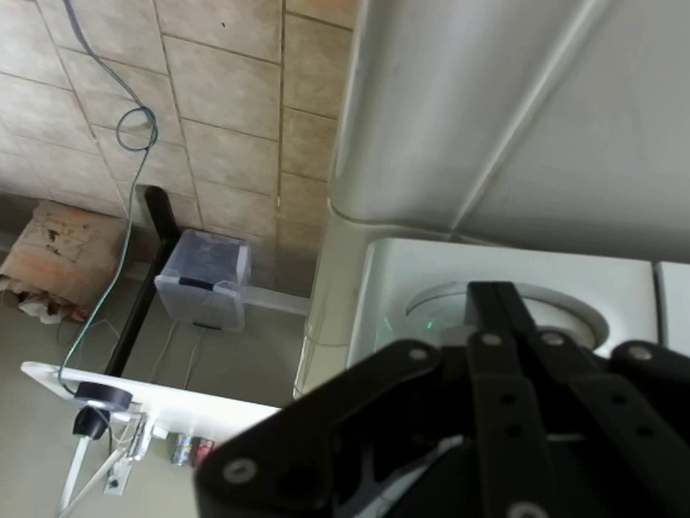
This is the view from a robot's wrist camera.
The z-distance from the camera to the control strip @ (397, 262) is 0.2 meters.
Between pixel (154, 196) and the control strip @ (397, 262), the distance is 2.0 meters.
The camera is separated from pixel (71, 96) by 1.7 meters.
Pixel (154, 196) has a depth from the camera of 2.1 meters.
In this image, the depth of pixel (6, 476) is roughly 2.2 meters.
